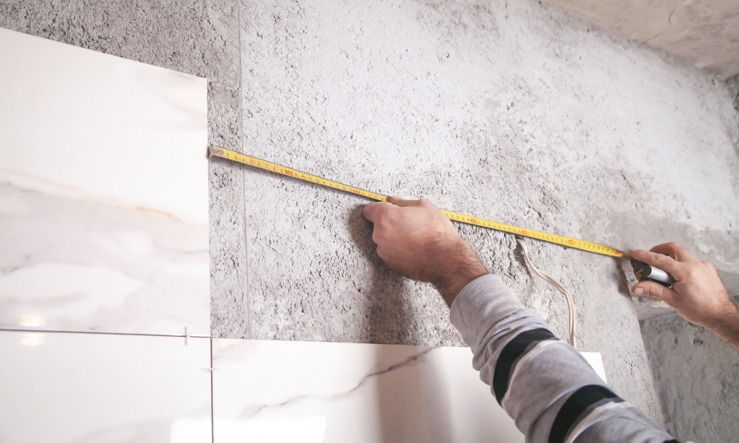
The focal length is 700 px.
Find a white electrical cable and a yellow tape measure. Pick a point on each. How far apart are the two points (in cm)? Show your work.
White electrical cable: pixel (558, 287), depth: about 93.7 cm
Yellow tape measure: pixel (383, 198), depth: about 87.0 cm
Offset across the image: about 26.4 cm
Depth offset = 93.7 - 87.0 = 6.7 cm
Distance = sqrt(offset across the image^2 + depth offset^2) = sqrt(26.4^2 + 6.7^2) = 27.2 cm
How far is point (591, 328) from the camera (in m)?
0.995
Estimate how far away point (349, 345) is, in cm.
77.2
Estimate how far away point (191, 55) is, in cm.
80.8
